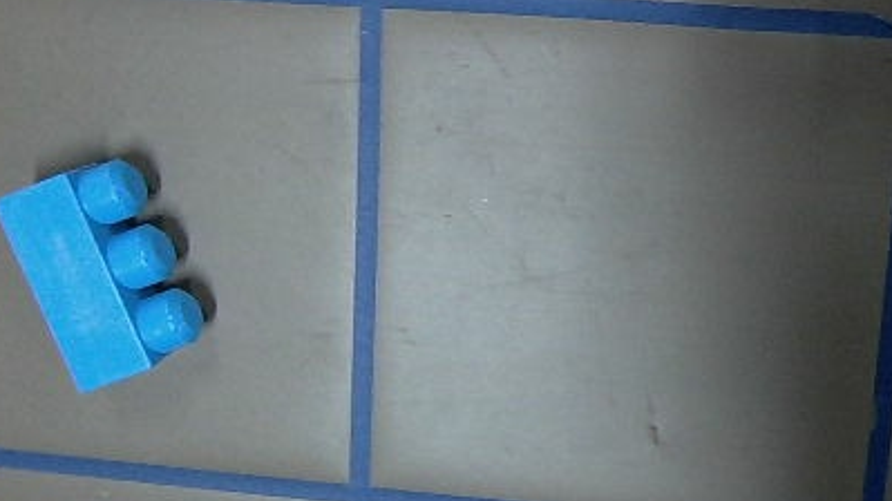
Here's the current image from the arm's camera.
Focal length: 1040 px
Teleop here, how wide is the blue block seen at x=90, y=267 so I can set the jaws? 0.062 m
longest dimension the blue block seen at x=90, y=267 0.093 m
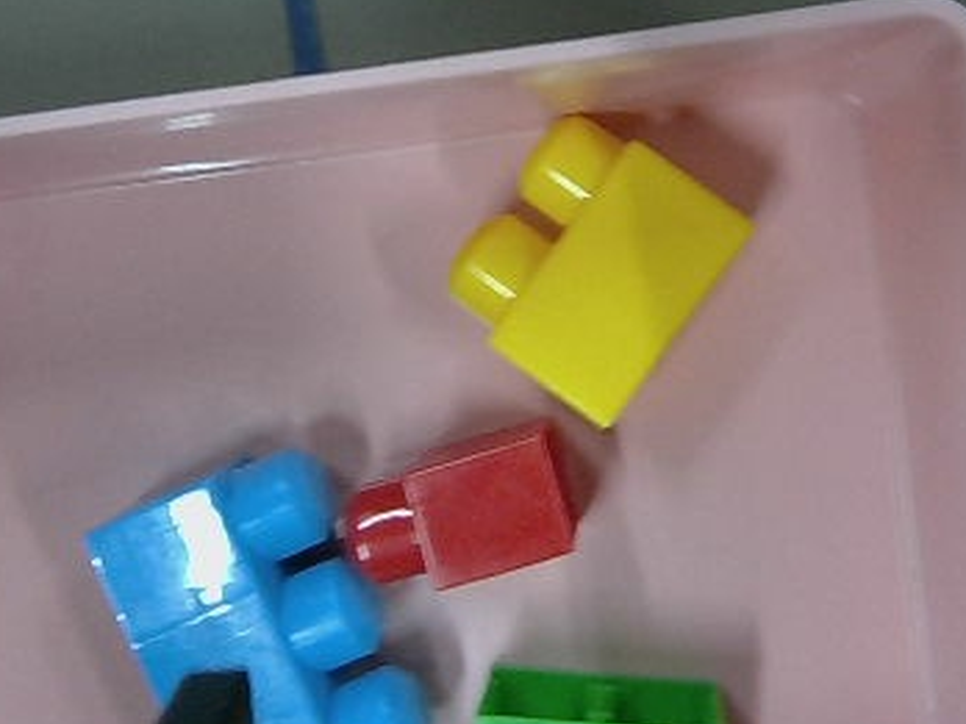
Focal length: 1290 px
Teleop here, how wide is the red block seen at x=487, y=511 so I can set the jaws? 0.034 m
longest dimension the red block seen at x=487, y=511 0.060 m
